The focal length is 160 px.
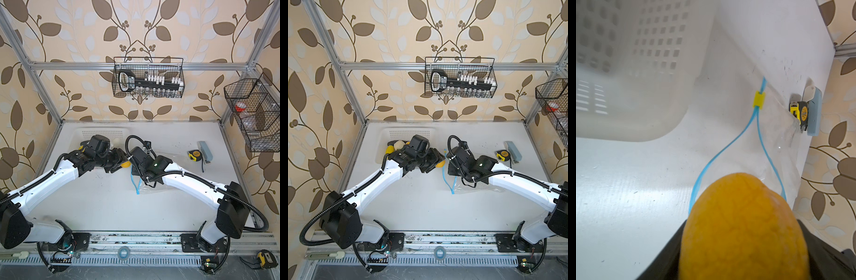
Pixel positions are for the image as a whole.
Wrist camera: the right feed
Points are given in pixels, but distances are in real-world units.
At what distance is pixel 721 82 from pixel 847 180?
0.609 m

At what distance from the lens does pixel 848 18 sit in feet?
1.466

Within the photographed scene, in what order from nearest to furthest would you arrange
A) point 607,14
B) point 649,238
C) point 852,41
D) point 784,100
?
point 607,14, point 649,238, point 784,100, point 852,41

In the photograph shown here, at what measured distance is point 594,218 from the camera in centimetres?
22.3

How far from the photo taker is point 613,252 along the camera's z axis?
0.246 m

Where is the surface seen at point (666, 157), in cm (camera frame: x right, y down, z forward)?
(-7.4, 2.5, 25.7)

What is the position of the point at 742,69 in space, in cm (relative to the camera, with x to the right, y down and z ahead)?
(5.5, -13.0, 30.6)

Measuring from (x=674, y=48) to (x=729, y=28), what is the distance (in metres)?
0.172

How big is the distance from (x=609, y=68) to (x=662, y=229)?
232mm

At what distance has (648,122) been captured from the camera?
13.3 cm

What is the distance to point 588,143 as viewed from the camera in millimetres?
204

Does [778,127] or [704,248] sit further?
[778,127]

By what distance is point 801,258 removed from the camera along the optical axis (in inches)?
2.27

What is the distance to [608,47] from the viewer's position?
193mm

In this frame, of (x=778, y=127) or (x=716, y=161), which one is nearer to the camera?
(x=716, y=161)

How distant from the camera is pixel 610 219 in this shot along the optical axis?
0.233 metres

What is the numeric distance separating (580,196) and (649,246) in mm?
127

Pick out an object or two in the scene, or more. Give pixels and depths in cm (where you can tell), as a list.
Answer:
- yellow slider (758, 99): 35.2 cm
- yellow-orange toy fruit (744, 230)
